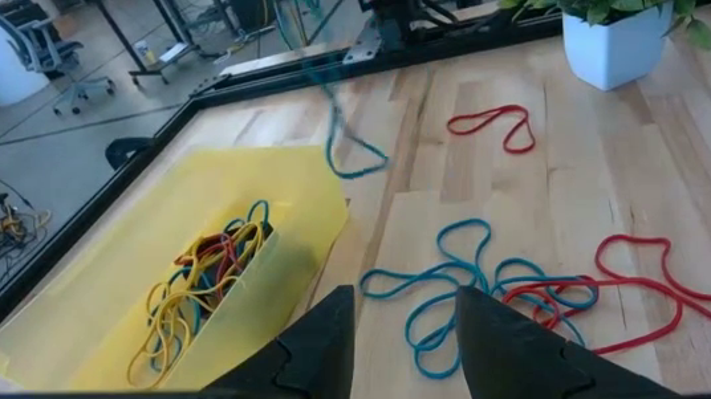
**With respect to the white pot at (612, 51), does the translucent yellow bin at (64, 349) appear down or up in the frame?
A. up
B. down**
B

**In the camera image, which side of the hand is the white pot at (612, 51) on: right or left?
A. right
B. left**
A

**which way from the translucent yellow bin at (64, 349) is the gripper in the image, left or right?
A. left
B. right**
B

